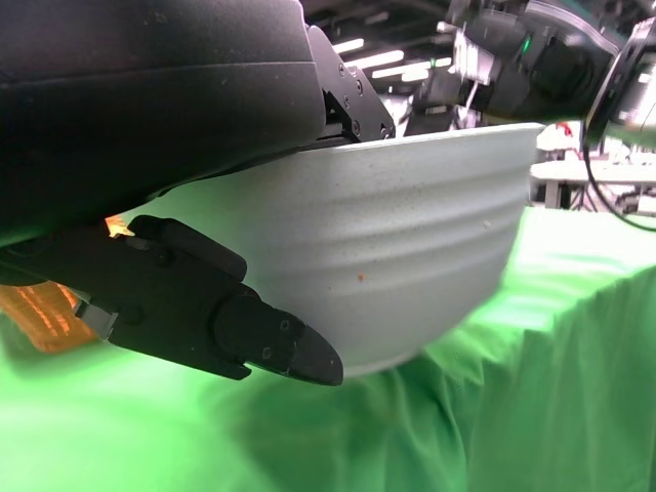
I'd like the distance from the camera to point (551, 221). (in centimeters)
approx. 65.2 cm
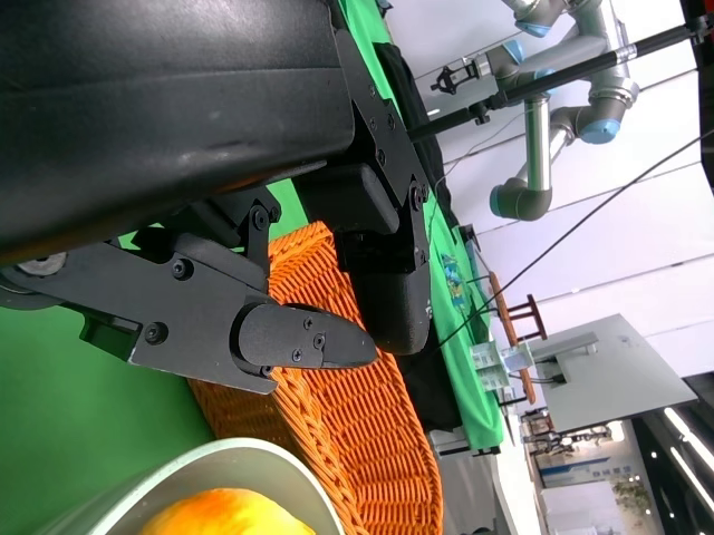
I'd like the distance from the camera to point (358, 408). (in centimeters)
approx. 40.5 cm
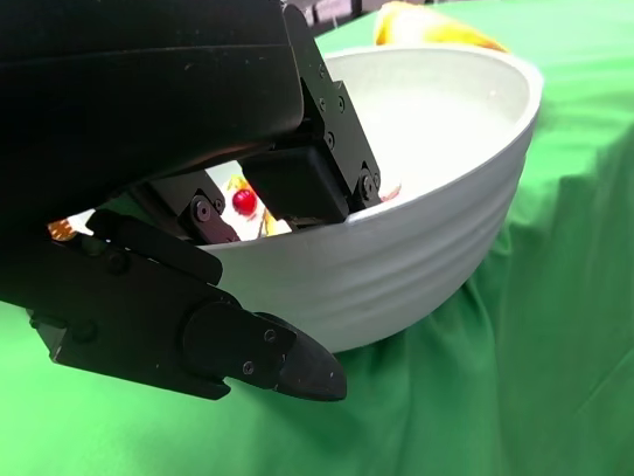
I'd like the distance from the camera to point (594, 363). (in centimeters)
approx. 39.2 cm
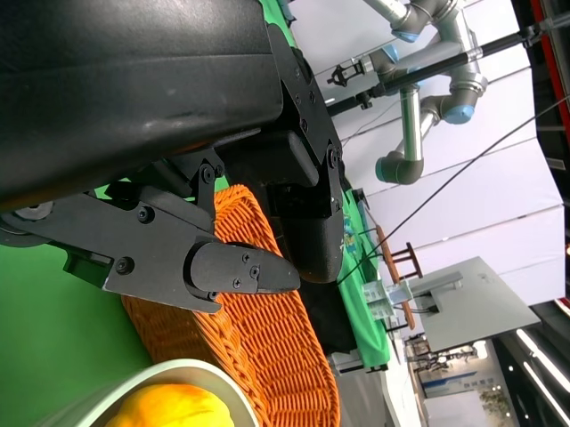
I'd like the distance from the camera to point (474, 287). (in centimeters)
approx. 132.1 cm
